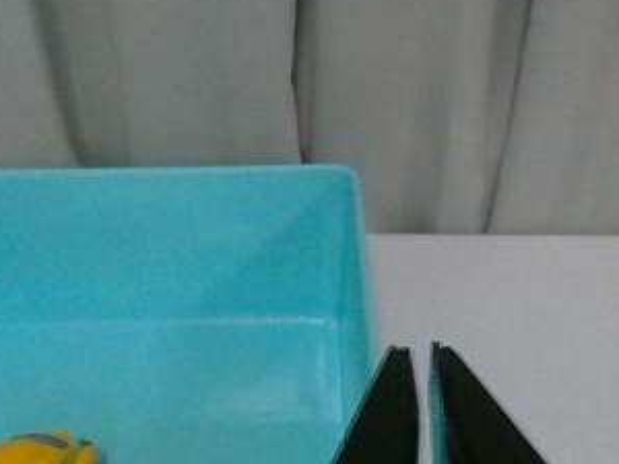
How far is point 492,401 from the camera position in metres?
0.086

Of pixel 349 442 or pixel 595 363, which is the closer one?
pixel 349 442

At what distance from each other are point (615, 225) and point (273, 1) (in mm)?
284

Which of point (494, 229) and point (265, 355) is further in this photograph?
point (494, 229)

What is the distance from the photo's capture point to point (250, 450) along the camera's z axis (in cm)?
41.4

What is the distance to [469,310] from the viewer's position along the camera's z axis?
50.2cm

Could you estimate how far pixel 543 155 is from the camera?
51.8 cm

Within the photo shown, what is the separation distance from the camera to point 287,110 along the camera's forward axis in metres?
0.493

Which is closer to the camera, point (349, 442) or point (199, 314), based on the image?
point (349, 442)

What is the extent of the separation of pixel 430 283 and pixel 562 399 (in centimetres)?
11.3

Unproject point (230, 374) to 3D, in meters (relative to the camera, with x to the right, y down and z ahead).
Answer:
(-0.043, 0.077, 0.459)

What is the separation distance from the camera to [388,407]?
86 mm

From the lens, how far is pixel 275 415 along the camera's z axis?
43.3 centimetres

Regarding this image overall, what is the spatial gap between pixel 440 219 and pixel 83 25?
0.853 feet

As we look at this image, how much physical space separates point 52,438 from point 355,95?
0.840 feet

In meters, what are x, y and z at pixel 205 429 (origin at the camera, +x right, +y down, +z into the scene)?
(-0.053, 0.100, 0.426)

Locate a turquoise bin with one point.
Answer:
[128, 293]

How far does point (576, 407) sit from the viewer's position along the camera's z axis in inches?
17.44
